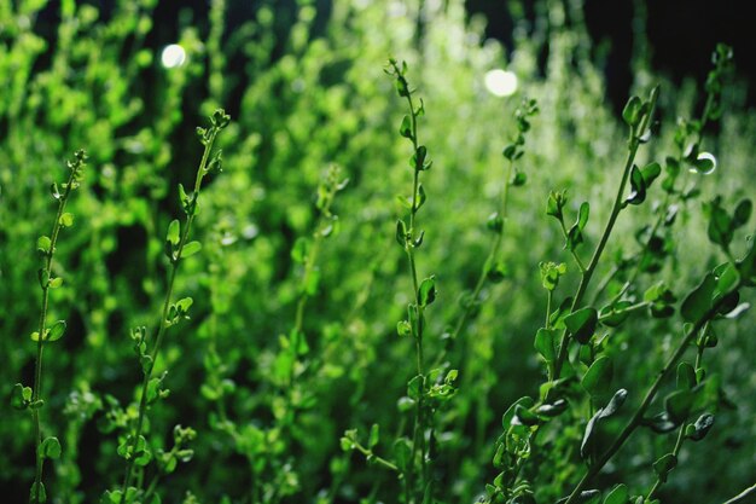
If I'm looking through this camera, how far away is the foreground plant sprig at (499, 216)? 17.6 in.
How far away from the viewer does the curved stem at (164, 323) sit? 14.6 in.
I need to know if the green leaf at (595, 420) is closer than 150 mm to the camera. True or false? False.
